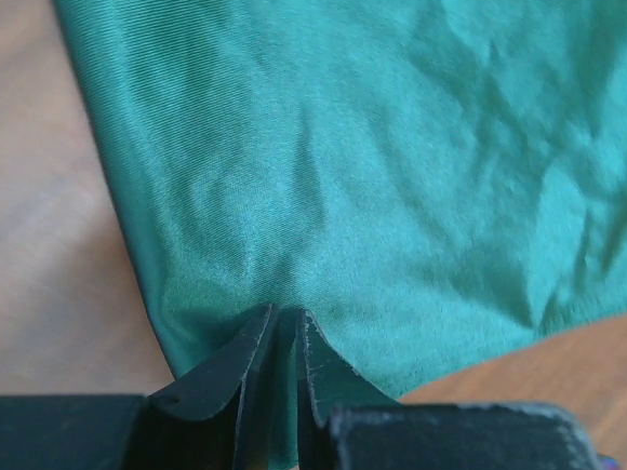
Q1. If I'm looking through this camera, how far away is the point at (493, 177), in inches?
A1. Its depth is about 6.7 inches.

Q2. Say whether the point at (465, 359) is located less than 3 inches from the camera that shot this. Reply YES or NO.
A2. NO

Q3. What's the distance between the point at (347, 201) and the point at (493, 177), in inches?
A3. Best guess: 2.5 inches.

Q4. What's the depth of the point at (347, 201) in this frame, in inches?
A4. Approximately 6.1 inches.

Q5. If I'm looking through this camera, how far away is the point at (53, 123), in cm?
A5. Depth: 12.5 centimetres.

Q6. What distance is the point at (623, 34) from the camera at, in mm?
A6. Around 171 millimetres.

